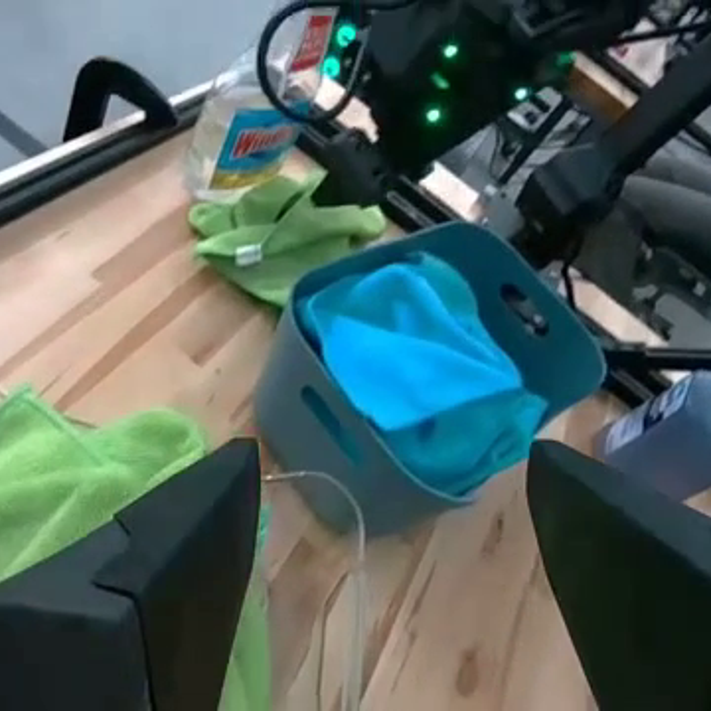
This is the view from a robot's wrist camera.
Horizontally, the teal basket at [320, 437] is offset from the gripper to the left.
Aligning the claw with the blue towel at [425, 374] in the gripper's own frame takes 4.4cm right and 10.0cm down.
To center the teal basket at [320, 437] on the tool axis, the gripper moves 2.7cm left and 13.8cm down.
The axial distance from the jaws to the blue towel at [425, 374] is 30.5cm.
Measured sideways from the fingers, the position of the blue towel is 4.4cm right.
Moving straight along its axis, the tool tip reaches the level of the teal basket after 28.7cm.
